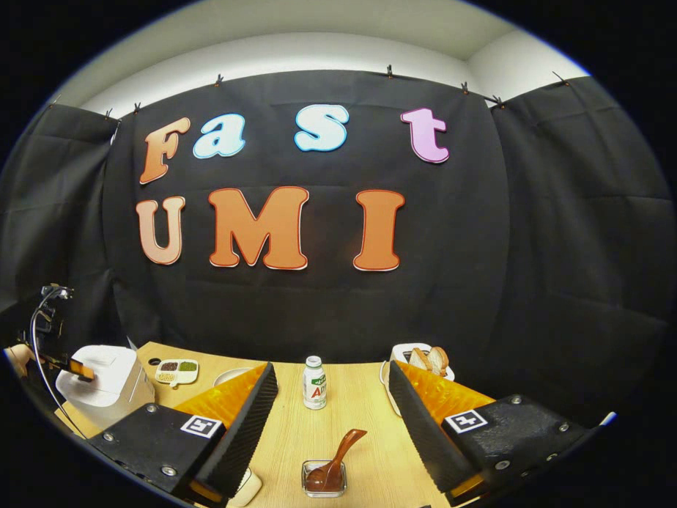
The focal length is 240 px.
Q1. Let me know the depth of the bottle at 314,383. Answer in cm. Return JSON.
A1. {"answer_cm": 47.3}

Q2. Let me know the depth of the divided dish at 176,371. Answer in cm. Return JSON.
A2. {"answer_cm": 55.7}

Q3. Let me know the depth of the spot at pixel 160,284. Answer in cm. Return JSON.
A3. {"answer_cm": 80.4}

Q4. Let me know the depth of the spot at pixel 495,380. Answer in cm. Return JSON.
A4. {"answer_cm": 65.9}

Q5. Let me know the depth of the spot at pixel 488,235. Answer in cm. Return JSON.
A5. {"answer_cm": 76.7}

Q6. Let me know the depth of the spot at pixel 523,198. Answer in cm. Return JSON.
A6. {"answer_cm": 66.4}

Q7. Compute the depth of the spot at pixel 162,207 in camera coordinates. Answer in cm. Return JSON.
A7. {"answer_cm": 74.5}

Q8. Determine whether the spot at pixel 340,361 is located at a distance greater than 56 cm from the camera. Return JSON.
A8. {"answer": true}

